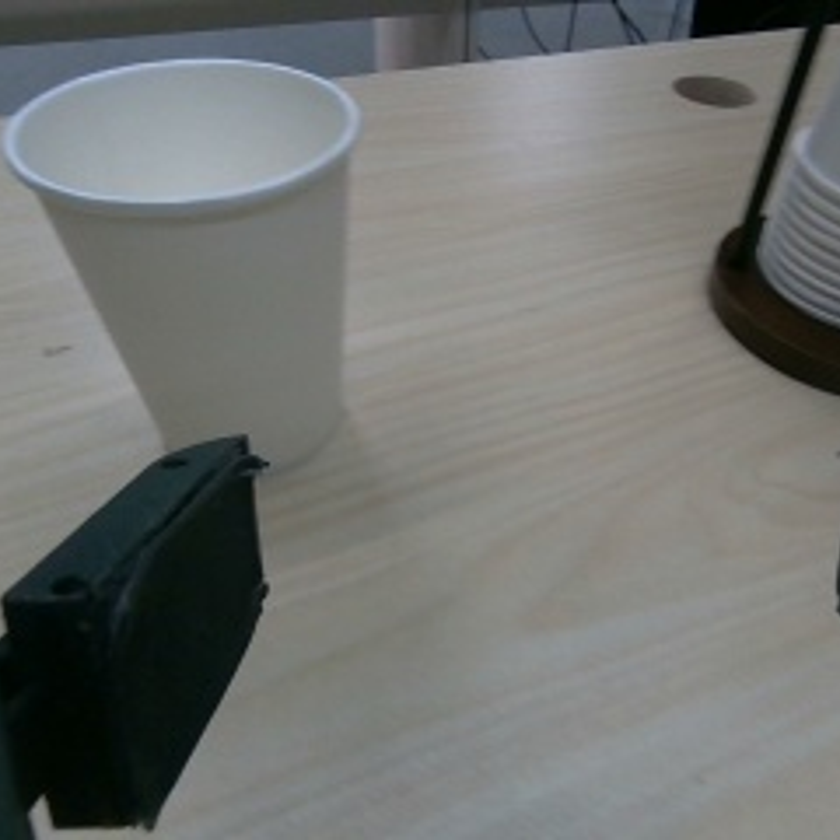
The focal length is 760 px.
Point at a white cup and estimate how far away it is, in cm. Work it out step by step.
Location: (176, 159)
Edge pixels: (163, 435), (186, 62)
Apparent size = sqrt((186 - 163)^2 + (435 - 62)^2) = 374 px
Real size ≈ 9.8 cm
Depth = focal length * real size / apparent size = 760 * 9.8 / 374 = 19.9 cm
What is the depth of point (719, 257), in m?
0.28
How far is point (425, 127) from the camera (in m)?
0.38
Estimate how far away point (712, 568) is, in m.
0.20
